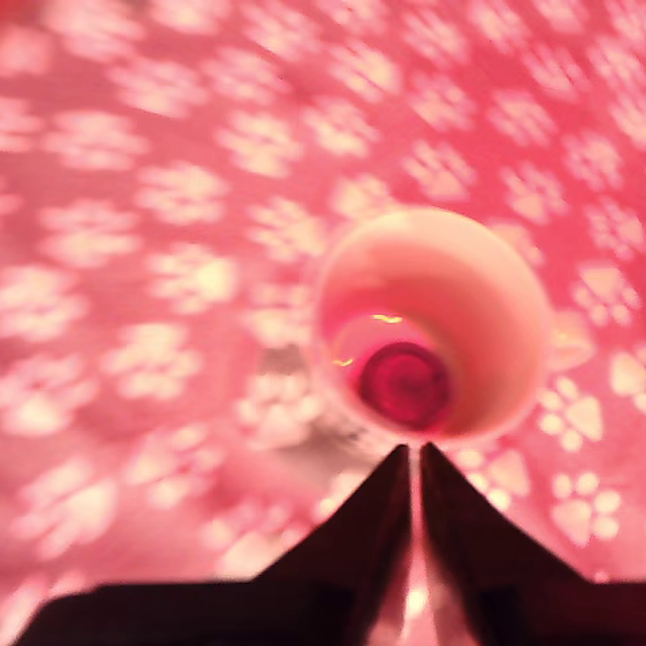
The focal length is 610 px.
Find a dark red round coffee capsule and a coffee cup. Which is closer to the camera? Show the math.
Dark red round coffee capsule: at (407, 384), depth ≈ 26.7 cm
Coffee cup: at (494, 288), depth ≈ 22.4 cm
Compare the depths: 22.4 < 26.7
Closer: coffee cup
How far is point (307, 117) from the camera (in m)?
0.305
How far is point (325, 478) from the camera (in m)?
0.248
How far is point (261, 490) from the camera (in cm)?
24.1
